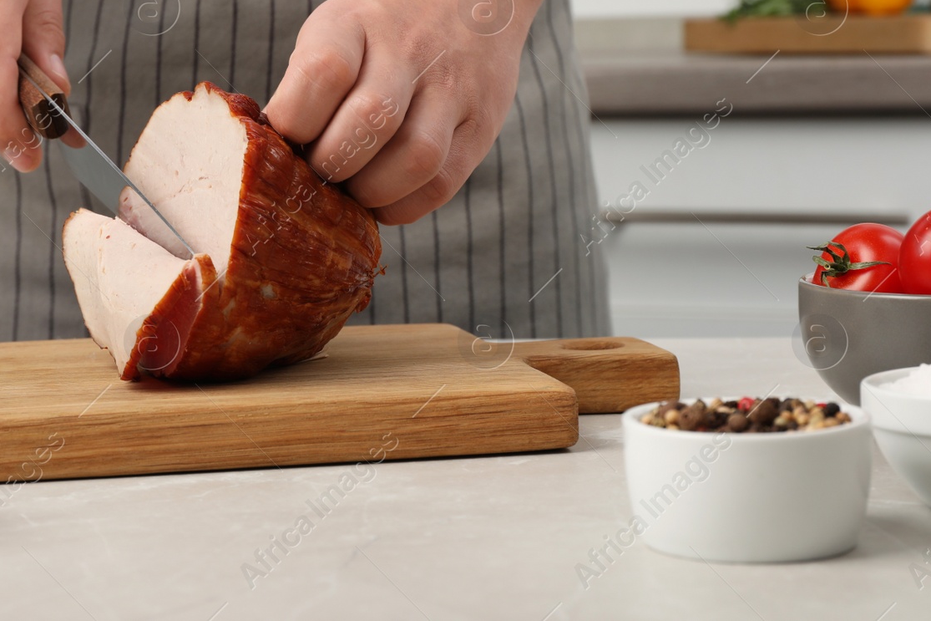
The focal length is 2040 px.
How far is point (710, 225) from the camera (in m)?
1.721
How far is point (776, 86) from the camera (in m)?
1.675
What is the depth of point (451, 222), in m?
1.230
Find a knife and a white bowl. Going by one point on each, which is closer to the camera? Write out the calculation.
Knife: at (78, 159), depth: about 110.0 cm
White bowl: at (746, 491), depth: about 79.0 cm
Depths: 79.0 < 110.0
Closer: white bowl
